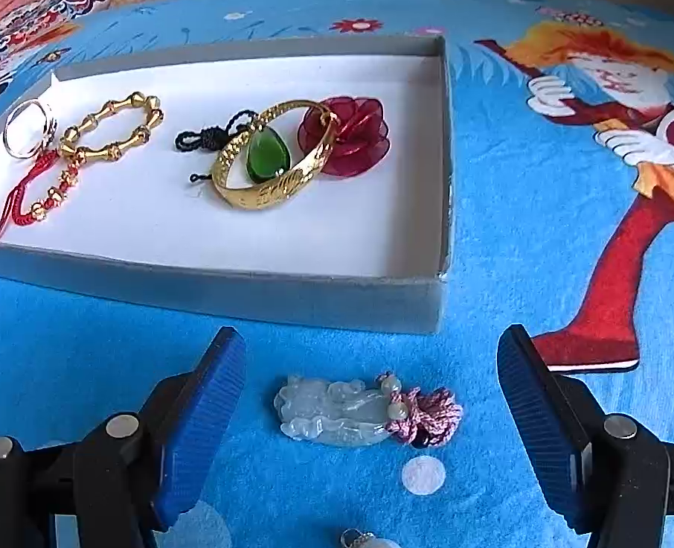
(1) What's the range from the camera to pixel (593, 318)?
Solution: It's about 148 mm away.
(2) Please tell me the depth of the pale jade pendant @ (332, 412) as seen from the camera.
Solution: Its depth is about 130 mm.
(3) Looking at this photo, what's the depth of the green stone @ (265, 158)?
Solution: About 205 mm from the camera.
